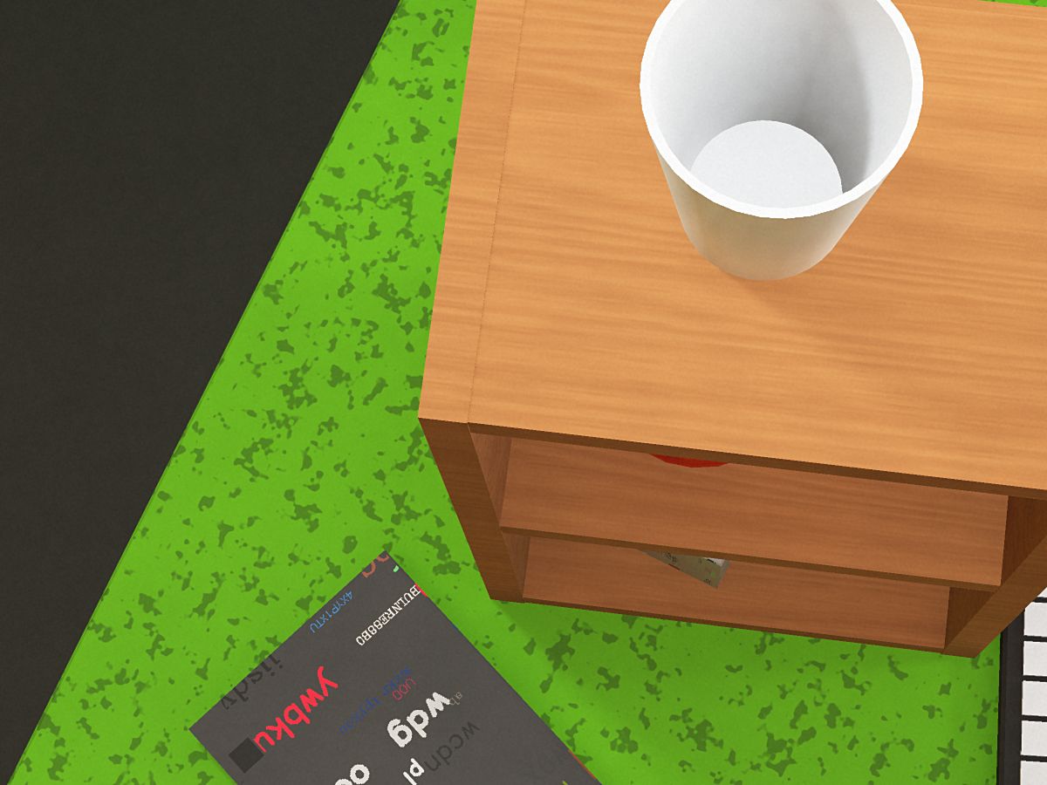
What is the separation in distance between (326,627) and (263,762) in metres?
0.072

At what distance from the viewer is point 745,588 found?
4.018 ft

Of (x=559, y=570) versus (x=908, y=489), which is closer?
(x=908, y=489)

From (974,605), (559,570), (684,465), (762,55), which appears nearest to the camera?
(762,55)

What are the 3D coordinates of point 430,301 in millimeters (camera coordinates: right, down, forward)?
(-47, -46, 1282)

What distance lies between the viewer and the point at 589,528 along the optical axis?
103.5cm

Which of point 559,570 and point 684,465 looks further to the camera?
point 559,570

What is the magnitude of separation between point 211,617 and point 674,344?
1.539 ft

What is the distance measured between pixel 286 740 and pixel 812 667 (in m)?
0.257

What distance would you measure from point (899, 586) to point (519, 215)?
1.419 ft

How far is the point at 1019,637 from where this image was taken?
1.216 meters

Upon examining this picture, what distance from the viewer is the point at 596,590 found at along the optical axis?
122.8 cm

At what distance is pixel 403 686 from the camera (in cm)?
122.4

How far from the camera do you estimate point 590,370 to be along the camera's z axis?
2.779 ft

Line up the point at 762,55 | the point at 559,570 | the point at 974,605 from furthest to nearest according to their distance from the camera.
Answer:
the point at 559,570 → the point at 974,605 → the point at 762,55

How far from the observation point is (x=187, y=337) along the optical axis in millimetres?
1944

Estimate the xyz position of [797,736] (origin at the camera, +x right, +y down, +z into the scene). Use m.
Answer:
(0.132, 0.166, 1.224)

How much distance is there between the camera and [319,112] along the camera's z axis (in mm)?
1980

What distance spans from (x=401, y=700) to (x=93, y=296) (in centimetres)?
81.3

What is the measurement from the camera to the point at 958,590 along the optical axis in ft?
3.870

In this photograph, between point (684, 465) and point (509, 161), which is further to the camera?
point (684, 465)

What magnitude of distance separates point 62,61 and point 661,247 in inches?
48.58

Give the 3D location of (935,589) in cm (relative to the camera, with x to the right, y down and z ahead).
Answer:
(19.9, 9.5, 122.0)
